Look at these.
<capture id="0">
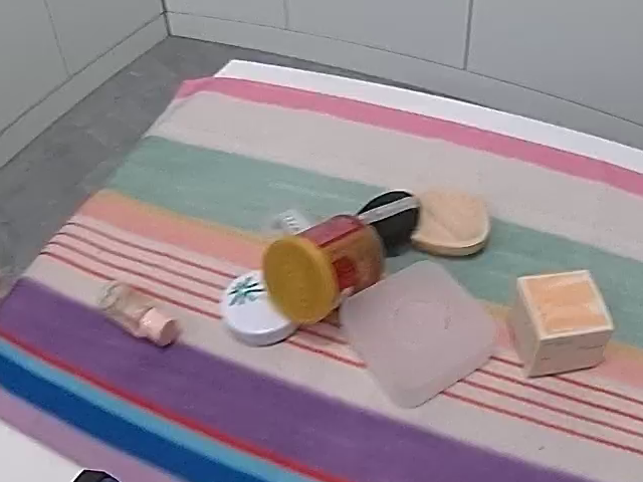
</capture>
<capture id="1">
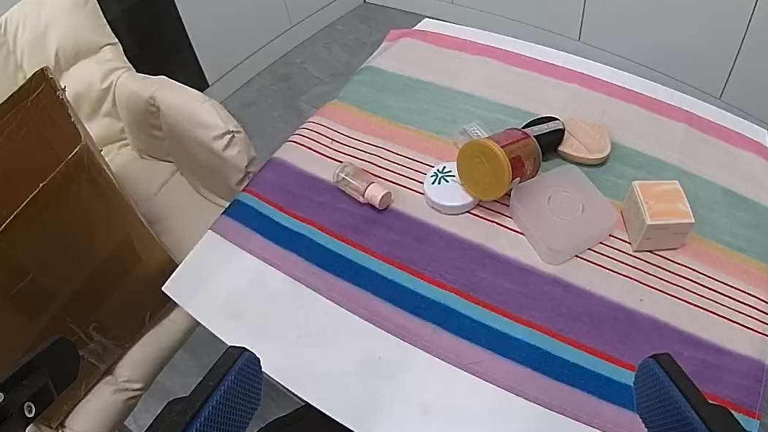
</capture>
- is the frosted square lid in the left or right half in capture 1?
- Right
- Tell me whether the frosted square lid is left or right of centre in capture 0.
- Right
